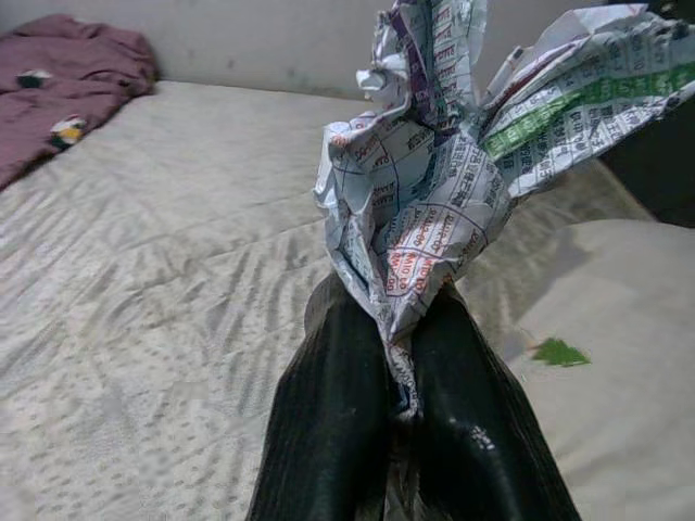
Would you say the point at [526, 70] or the point at [288, 343] is farther from the camera? -> the point at [288, 343]
Can you tell if the point at [150, 505] is closer to the camera than the point at [426, 23]? -> nope
Where along the depth axis is the point at [126, 241], counting from the camera? -> approximately 72.9cm
which of the point at [594, 203] and the point at [496, 139] does the camera see from farther away -> the point at [594, 203]
